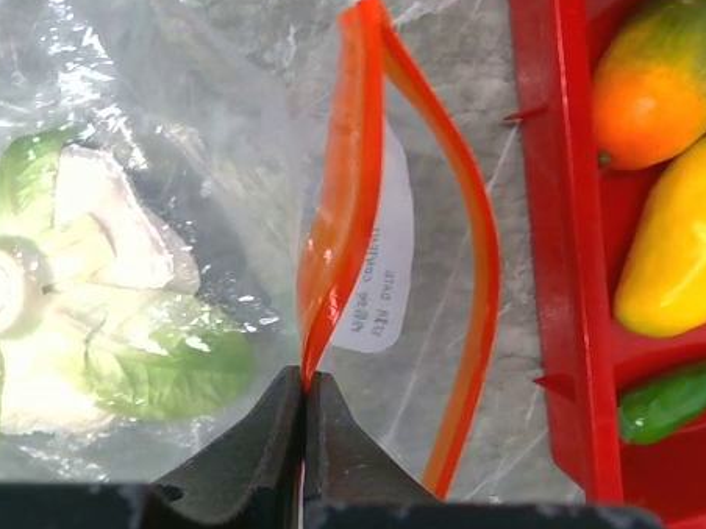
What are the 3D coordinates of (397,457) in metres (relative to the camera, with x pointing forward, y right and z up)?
(0.342, 0.025, -0.110)

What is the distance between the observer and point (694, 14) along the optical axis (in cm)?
29.2

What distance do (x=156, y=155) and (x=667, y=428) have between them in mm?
310

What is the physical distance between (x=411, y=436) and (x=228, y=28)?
9.26 inches

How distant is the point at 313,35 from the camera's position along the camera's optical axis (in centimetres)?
31.4

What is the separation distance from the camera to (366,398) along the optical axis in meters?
0.335

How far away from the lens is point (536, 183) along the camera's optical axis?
324mm

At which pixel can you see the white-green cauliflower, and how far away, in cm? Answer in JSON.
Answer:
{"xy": [71, 292], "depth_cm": 22.1}

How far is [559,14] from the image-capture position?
259mm

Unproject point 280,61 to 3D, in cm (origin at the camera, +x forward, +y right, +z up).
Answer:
(31.1, -3.6, 10.1)

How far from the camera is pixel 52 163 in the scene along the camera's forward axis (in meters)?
0.233

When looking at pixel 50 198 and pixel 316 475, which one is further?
pixel 50 198

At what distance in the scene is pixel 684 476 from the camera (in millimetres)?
325

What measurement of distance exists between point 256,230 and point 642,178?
215 millimetres

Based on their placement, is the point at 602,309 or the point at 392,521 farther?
the point at 602,309

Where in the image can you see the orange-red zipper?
(344, 214)

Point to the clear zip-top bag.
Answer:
(149, 89)

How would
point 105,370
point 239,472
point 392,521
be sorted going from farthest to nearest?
1. point 105,370
2. point 239,472
3. point 392,521

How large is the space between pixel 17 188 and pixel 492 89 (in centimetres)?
23.7

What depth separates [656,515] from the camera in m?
0.297
